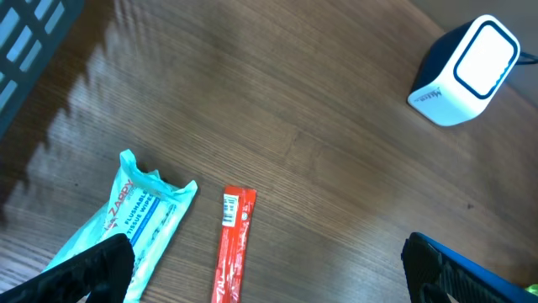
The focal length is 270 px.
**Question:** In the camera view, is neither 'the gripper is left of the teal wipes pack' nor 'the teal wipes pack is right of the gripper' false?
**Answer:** No.

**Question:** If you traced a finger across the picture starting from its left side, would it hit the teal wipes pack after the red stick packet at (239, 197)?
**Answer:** No.

